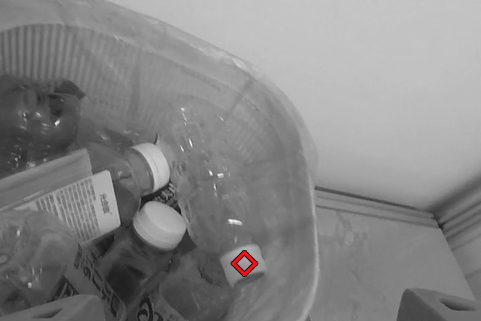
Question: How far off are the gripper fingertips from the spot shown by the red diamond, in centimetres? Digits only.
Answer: 17

